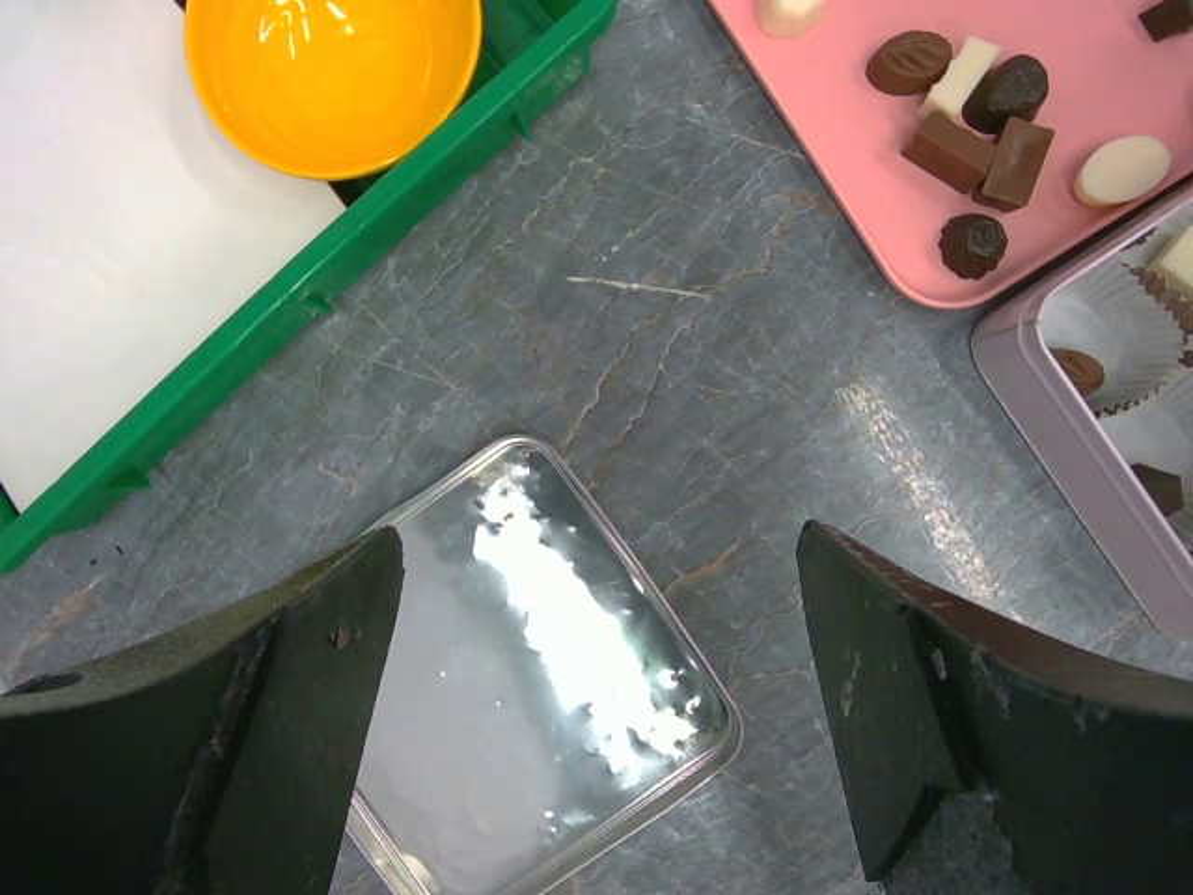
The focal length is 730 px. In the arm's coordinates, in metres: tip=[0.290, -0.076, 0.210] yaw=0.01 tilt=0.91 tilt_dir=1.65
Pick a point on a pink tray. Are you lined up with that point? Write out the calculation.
Pink tray: at (1121, 84)
Going straight down, the gripper lands at: (639, 501)
Gap right in the picture ≈ 0.222 m
Gap up in the picture ≈ 0.191 m
Picture right, in the arm's axes = (cos(yaw), sin(yaw)) = (cos(0.01), sin(0.01)) = (1.000, 0.010)
Picture up, in the arm's axes = (-sin(yaw), cos(yaw)) = (-0.010, 1.000)
Move = gap right × picture right + gap up × picture up = 0.222 × (1.000, 0.010) + 0.191 × (-0.010, 1.000) = (0.220, 0.193) m
Target = tip + move = (0.290, -0.076) + (0.220, 0.193) = (0.510, 0.117) m
Length of the move = √(0.220² + 0.193²) = 0.293 m
Lined up (within 0.02 m)? 0.293 ≥ 0.02, so no
